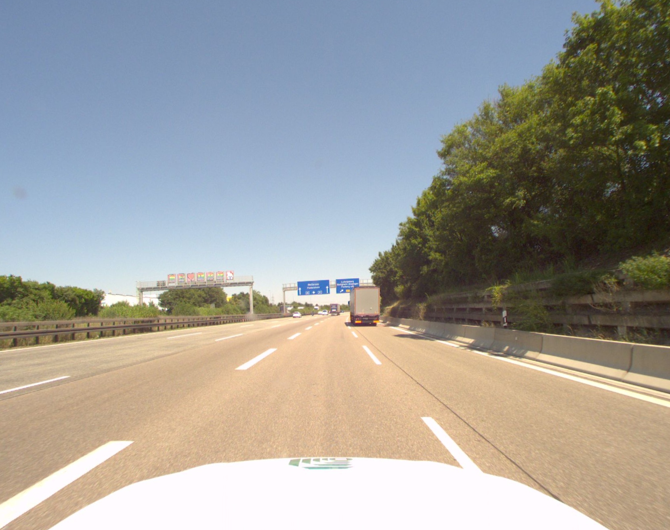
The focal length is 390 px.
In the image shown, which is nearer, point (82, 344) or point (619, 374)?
point (619, 374)

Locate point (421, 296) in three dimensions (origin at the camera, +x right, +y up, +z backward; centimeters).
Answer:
(931, -349, -4318)

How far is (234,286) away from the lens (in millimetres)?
71962

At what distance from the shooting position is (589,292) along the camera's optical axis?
12.2 metres

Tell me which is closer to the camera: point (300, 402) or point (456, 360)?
point (300, 402)

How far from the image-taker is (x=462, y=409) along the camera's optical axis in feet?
19.7

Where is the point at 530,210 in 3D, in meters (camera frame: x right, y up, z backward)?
(9.53, 2.50, -20.16)

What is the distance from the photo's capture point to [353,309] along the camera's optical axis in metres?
42.9

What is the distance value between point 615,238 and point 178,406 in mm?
14937

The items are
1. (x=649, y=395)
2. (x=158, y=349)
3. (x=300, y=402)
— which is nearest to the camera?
(x=300, y=402)

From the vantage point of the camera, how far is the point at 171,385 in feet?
26.2

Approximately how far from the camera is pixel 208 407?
608 cm

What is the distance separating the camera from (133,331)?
27.7m

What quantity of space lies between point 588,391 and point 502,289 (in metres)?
9.81

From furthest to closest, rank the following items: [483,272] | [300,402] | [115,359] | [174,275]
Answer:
1. [174,275]
2. [483,272]
3. [115,359]
4. [300,402]

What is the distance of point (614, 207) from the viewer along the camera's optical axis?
14306 mm

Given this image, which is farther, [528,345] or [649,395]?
[528,345]

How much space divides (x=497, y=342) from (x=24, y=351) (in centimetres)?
1915

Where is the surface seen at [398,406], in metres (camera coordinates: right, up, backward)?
(1.01, -2.27, -6.20)

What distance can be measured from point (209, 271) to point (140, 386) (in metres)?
68.5

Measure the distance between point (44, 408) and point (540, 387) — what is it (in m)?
8.97

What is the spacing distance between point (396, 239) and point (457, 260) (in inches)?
715

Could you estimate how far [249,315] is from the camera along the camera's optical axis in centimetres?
6353
